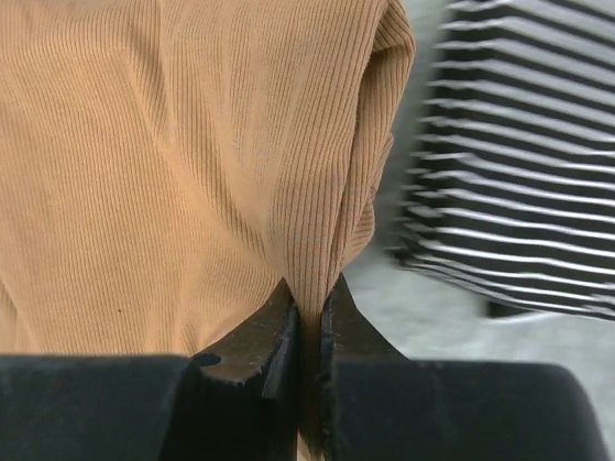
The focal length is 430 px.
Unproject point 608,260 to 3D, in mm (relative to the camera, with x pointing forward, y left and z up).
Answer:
(235, -171, -17)

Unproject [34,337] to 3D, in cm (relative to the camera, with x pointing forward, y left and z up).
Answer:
(20.1, 12.4, -4.8)

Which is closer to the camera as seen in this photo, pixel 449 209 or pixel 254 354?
pixel 254 354

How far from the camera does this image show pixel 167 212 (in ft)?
0.65

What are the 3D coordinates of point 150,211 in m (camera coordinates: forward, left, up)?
(0.198, 0.070, 0.008)

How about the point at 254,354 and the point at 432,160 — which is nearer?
the point at 254,354

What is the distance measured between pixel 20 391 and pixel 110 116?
6.85 inches

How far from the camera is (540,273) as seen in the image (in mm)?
231

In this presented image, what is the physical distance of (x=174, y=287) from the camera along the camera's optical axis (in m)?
0.20

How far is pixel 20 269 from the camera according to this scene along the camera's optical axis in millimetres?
197

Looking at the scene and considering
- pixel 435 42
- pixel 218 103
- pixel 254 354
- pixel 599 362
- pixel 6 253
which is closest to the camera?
pixel 254 354

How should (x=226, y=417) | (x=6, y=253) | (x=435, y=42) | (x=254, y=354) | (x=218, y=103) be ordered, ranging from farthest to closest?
(x=435, y=42), (x=6, y=253), (x=218, y=103), (x=254, y=354), (x=226, y=417)

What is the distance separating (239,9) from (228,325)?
0.395 feet

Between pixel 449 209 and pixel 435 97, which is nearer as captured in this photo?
pixel 449 209

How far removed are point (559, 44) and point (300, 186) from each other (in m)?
0.18

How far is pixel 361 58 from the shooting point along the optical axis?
115mm

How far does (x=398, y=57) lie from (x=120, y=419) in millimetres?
127

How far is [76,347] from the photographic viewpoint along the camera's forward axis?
0.666 feet

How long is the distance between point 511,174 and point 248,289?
0.473 feet

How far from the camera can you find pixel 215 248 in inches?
7.46

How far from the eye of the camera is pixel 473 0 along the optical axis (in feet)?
0.71

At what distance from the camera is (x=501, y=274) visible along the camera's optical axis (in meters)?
0.23

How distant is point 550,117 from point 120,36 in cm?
20.3
